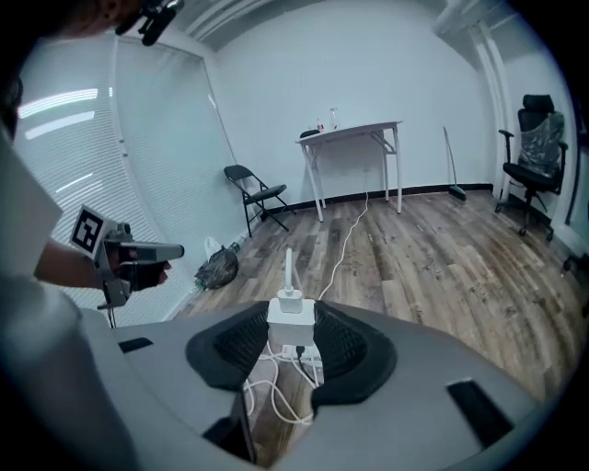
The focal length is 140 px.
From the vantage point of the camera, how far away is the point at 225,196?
136.8 centimetres

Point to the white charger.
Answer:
(291,318)

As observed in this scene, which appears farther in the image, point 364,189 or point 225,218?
point 364,189

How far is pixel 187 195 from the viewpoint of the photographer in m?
0.98

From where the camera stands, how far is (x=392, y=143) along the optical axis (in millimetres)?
1157

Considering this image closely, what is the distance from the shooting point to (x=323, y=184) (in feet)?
5.39

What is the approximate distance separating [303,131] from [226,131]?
916 millimetres

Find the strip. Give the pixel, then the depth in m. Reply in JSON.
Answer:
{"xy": [290, 350], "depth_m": 0.453}

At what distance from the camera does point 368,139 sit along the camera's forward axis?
123.2 centimetres

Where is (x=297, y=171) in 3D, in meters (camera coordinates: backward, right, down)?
(-1.638, 0.073, -0.764)

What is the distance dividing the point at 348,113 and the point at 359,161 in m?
0.54

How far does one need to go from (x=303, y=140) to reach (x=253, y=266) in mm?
1047

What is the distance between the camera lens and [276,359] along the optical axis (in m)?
0.43

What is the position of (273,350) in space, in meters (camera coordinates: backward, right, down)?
(-0.470, -0.074, 0.481)

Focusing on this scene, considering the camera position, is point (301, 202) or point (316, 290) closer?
point (316, 290)

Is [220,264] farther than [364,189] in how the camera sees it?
No

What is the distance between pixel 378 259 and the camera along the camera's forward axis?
29.05 inches

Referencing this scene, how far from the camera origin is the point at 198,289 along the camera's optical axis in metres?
0.91

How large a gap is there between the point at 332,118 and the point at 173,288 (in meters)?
2.10
